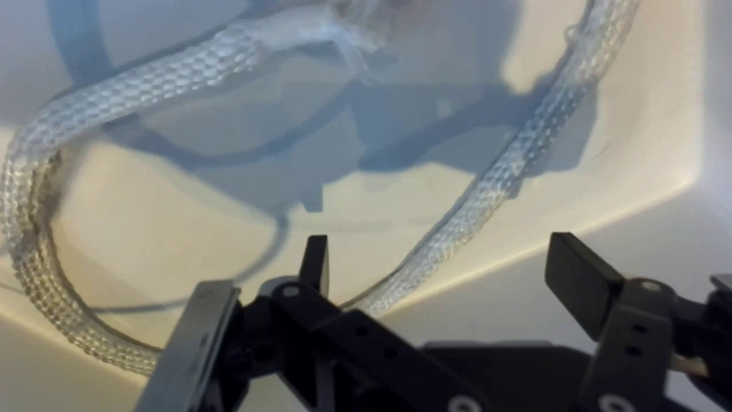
distance from camera to the surface at (212, 118)?
A) 35.0 centimeters
B) 16.2 centimeters
B)
What's the depth of the surface at (507, 305) in this frame?
A) 4.3 centimeters
B) 7.5 centimeters
C) 23.4 centimeters
D) 13.3 centimeters
C)
Tell me the distance from the viewpoint to the surface at (51, 49).
A) 8.0 centimeters
B) 14.1 centimeters
B)
Depth estimate for the surface at (459, 305), please.
A) 13.5 centimeters
B) 24.6 centimeters
B)
